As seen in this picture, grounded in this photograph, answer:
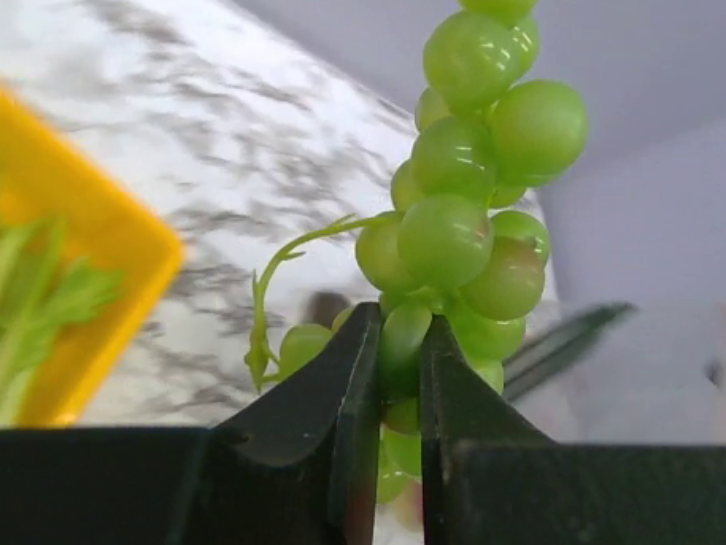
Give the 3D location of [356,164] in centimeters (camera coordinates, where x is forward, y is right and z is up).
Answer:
(72.5, -0.7, 12.6)

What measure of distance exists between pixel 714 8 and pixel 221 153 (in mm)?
589

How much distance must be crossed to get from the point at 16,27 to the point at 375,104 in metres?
0.418

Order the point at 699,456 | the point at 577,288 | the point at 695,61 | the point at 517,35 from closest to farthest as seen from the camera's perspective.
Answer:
1. the point at 699,456
2. the point at 517,35
3. the point at 695,61
4. the point at 577,288

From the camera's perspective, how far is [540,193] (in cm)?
110.5

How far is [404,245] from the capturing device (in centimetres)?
12.7

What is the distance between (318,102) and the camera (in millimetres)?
712

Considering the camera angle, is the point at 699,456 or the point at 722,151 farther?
the point at 722,151

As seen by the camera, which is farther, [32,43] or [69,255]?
[32,43]

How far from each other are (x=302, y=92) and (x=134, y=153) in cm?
23.5

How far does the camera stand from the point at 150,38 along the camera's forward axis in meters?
0.568

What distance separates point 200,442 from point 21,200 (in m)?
0.458

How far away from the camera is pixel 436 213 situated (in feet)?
0.407

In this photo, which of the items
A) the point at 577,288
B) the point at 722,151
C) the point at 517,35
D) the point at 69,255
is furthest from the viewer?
the point at 577,288

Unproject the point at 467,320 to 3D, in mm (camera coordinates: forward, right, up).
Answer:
(142, 24, -11)

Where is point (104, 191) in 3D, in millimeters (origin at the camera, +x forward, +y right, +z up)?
(425, -170, 54)

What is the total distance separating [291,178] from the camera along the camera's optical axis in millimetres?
642

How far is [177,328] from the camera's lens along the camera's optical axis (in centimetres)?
50.2

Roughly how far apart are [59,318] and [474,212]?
34.3 centimetres

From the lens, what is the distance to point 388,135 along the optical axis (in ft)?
2.604

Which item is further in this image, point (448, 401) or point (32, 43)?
point (32, 43)

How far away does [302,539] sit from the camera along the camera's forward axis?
64 millimetres

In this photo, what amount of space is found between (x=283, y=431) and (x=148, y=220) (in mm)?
387
